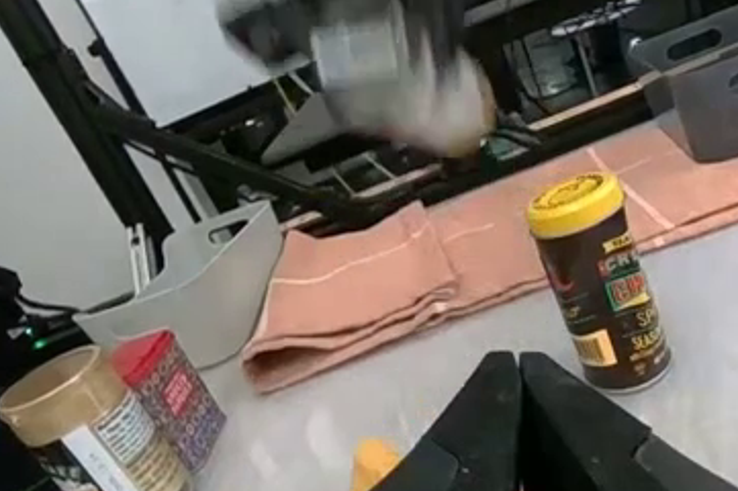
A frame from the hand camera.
[request] If the yellow cap at column 585, row 199 is towed to the left on screen, is it being pulled toward the tan lid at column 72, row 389?
[reply] yes
[request] Would moving the tan lid a bit to the left, as the camera sees it, bring it sideways closer to the yellow cap at column 585, row 199?
[reply] no
